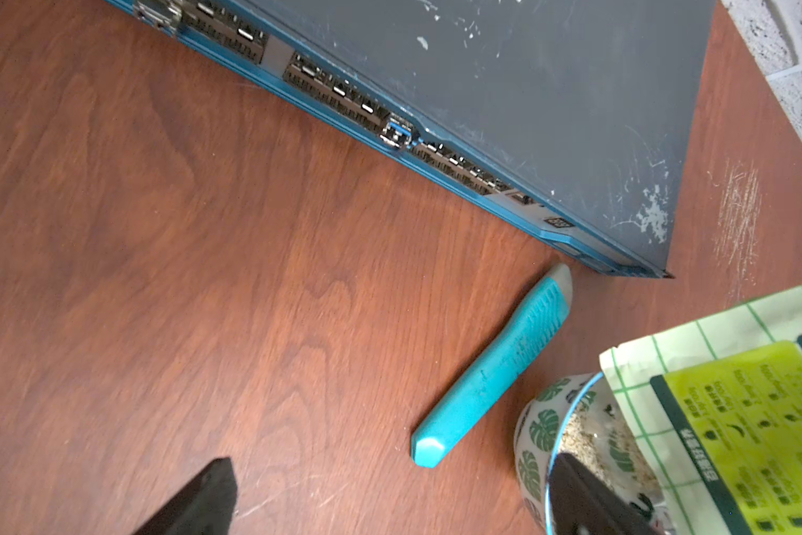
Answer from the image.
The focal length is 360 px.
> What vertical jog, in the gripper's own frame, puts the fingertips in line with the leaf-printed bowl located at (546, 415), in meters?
down by 0.08 m
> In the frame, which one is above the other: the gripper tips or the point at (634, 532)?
the gripper tips
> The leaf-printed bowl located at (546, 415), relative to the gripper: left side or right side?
right
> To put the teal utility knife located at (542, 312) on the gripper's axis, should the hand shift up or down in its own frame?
down
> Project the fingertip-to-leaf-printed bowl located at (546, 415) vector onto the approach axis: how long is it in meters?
~0.09 m
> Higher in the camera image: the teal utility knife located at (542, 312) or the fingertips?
the teal utility knife located at (542, 312)
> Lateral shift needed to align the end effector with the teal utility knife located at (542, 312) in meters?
right by 0.10 m
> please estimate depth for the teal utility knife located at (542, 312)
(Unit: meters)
~0.23 m
